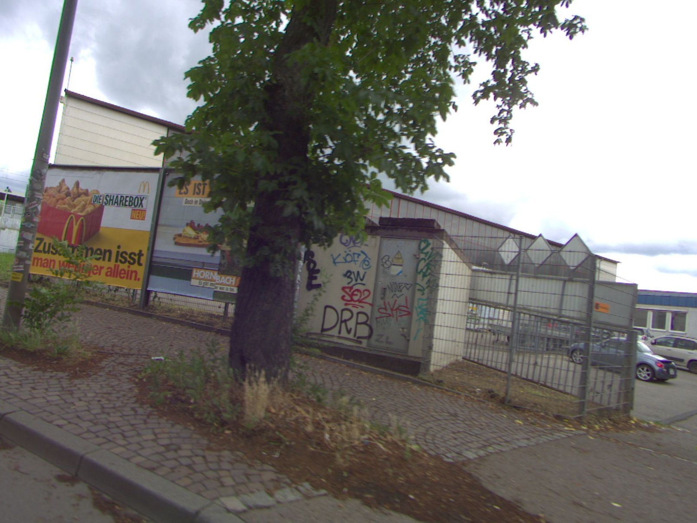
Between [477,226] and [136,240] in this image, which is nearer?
[136,240]

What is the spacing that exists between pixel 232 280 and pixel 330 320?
209 centimetres

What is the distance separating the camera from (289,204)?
363cm

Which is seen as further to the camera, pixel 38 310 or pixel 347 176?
pixel 38 310

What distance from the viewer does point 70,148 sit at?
22321mm

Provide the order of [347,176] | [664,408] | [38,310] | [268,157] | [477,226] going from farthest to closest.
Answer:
[477,226] → [664,408] → [38,310] → [347,176] → [268,157]

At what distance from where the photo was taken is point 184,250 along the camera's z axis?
9.01m

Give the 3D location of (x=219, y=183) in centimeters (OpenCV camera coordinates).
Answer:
(-106, -62, 353)

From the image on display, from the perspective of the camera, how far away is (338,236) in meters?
4.44

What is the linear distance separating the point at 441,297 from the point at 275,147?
516 centimetres

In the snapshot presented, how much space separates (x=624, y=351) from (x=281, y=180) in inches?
260

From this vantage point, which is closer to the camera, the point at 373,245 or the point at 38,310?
the point at 38,310

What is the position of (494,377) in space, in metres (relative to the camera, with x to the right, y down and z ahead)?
(2.86, 2.19, 8.50)

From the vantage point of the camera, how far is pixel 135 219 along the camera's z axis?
378 inches

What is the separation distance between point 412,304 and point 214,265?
3.99m

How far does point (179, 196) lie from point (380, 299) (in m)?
4.86

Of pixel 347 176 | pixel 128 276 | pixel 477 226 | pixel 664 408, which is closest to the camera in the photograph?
pixel 347 176

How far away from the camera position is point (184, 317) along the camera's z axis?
8845 mm

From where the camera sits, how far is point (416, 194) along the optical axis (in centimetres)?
419

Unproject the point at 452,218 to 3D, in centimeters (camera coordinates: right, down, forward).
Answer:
(889, -352, 3726)

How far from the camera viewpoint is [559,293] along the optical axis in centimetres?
938

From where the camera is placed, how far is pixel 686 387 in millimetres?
14912

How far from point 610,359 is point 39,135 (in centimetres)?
878
